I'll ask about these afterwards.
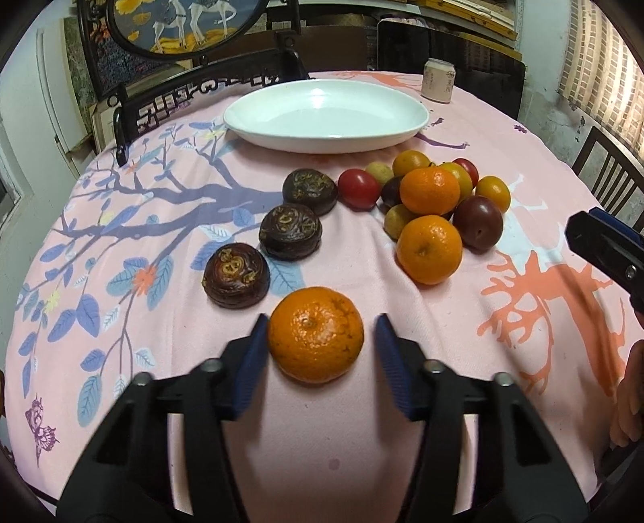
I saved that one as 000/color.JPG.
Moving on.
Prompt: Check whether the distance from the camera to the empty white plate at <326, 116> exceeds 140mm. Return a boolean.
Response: true

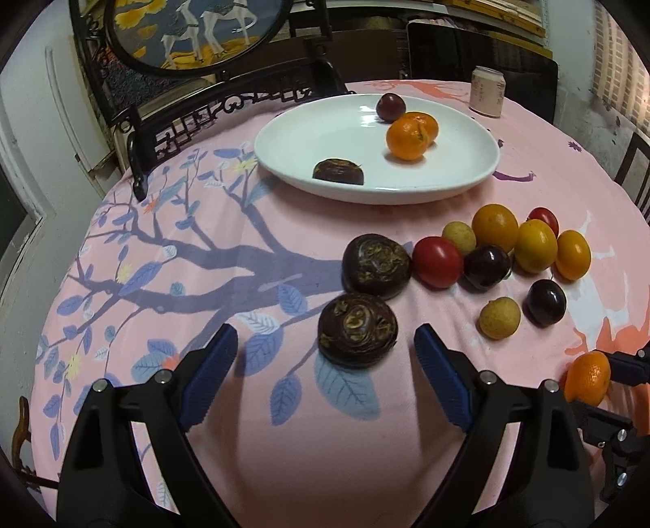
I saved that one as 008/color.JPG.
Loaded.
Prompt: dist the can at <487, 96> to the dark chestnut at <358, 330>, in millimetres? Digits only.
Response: 447

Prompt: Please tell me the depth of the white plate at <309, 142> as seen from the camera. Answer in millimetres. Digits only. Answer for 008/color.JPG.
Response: 272

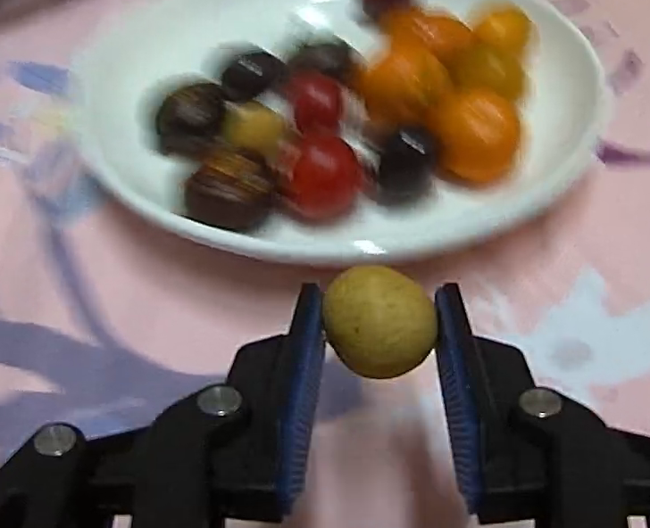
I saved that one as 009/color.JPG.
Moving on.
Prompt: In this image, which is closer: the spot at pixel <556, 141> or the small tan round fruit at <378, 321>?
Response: small tan round fruit at <378, 321>

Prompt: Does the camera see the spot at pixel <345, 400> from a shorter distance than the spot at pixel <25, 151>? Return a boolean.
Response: true

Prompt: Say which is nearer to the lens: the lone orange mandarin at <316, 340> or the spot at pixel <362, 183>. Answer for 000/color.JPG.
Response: lone orange mandarin at <316, 340>

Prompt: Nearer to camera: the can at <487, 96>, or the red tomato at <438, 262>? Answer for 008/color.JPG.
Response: red tomato

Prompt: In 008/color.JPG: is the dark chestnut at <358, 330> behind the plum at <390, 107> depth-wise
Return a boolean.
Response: false

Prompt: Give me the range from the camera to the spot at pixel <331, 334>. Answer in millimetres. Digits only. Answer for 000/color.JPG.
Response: 98

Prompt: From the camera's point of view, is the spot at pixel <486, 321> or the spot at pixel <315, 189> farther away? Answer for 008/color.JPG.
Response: spot at pixel <315, 189>

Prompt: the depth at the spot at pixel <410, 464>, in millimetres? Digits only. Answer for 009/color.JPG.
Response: 159

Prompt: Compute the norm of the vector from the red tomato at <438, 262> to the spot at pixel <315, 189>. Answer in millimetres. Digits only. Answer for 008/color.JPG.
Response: 97

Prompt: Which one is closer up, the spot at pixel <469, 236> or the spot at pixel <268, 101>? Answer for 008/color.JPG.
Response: spot at pixel <469, 236>

